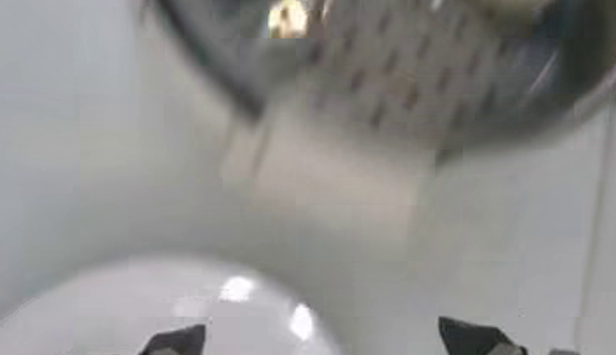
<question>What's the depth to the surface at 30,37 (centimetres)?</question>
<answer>40.6 cm</answer>
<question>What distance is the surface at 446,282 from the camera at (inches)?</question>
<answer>19.5 in</answer>
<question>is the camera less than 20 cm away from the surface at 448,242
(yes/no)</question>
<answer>No</answer>
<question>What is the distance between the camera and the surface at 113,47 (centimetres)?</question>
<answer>42.3 cm</answer>
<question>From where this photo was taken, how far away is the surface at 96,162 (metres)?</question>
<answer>0.413 m</answer>
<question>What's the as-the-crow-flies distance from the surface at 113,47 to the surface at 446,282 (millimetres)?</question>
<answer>330 mm</answer>
